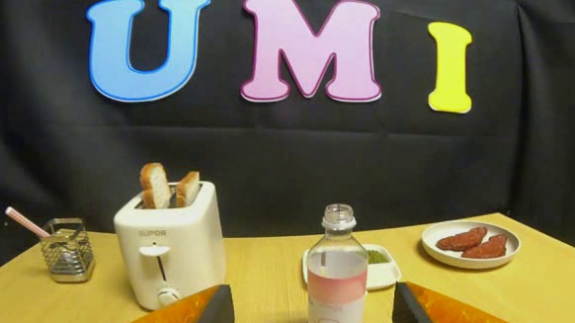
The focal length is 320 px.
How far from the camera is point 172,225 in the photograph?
13.98 inches

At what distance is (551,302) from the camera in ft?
1.00

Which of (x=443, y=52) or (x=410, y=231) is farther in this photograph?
(x=443, y=52)

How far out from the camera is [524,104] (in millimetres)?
912

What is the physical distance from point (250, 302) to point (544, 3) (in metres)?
1.38

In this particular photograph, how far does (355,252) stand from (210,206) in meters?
0.24

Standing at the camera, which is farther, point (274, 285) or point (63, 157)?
point (63, 157)

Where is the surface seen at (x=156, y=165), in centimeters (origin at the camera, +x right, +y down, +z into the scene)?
(-20.2, 0.7, 47.2)

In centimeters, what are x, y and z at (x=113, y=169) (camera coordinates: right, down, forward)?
(-40.7, 2.2, 67.8)

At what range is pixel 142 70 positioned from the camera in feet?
2.18

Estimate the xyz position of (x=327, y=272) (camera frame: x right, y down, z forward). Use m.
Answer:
(0.035, 0.117, 0.280)

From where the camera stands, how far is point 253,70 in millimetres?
717

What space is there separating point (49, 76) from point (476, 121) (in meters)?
1.20

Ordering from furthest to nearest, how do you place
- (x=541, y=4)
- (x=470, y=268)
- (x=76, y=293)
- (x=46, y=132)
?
1. (x=541, y=4)
2. (x=46, y=132)
3. (x=470, y=268)
4. (x=76, y=293)

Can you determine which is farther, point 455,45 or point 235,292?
point 455,45

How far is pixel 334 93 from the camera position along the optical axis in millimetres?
762

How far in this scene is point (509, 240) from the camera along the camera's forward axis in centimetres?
52.1

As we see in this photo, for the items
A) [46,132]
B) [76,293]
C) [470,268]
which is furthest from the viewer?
[46,132]

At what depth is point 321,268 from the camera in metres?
0.28

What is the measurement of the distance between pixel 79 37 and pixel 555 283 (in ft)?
3.71

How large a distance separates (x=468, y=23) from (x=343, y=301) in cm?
100.0

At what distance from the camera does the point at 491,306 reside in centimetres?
34.2

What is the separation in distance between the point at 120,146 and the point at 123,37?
295 millimetres
